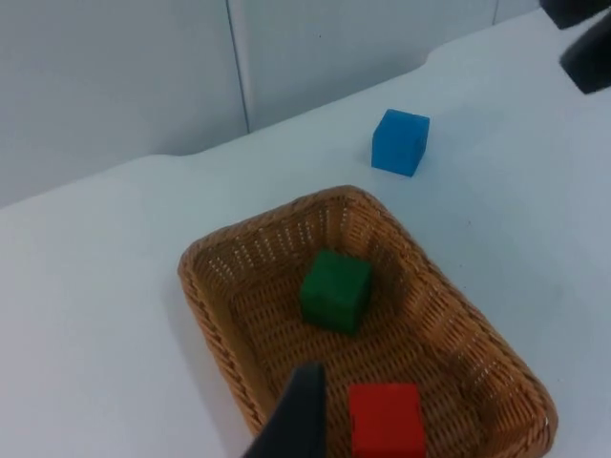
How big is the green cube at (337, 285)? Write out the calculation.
Physical span ≈ 6.7 cm
Opposite edges: (325, 328), (346, 254)
Span in the image = √((346 - 325)² + (328 - 254)²) = 77 px
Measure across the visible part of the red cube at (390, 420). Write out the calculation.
Physical span ≈ 4.9 cm
Opposite edges: (350, 420), (422, 420)
Span in the image = 422 - 350 = 72 px
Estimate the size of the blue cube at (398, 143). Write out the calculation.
Physical span ≈ 6.8 cm
Opposite edges: (392, 172), (406, 112)
Span in the image = √((406 - 392)² + (172 - 112)²) = 62 px
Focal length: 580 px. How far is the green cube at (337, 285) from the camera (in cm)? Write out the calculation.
Distance from the camera = focal length × physical span / span in the image = 580 × 6.7 / 77 = 50.5 cm
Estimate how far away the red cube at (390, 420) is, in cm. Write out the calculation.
Distance from the camera = focal length × physical span / span in the image = 580 × 4.9 / 72 = 39.5 cm
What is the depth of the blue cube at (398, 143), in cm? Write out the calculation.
Distance from the camera = focal length × physical span / span in the image = 580 × 6.8 / 62 = 63.6 cm
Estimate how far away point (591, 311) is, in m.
0.53
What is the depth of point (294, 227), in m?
0.55
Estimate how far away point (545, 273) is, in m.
0.56
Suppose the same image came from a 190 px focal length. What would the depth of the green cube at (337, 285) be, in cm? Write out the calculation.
Distance from the camera = focal length × physical span / span in the image = 190 × 6.7 / 77 = 16.5 cm
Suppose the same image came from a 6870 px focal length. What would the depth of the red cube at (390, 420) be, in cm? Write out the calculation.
Distance from the camera = focal length × physical span / span in the image = 6870 × 4.9 / 72 = 467.5 cm
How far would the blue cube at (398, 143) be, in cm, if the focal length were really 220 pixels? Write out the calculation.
Distance from the camera = focal length × physical span / span in the image = 220 × 6.8 / 62 = 24.1 cm
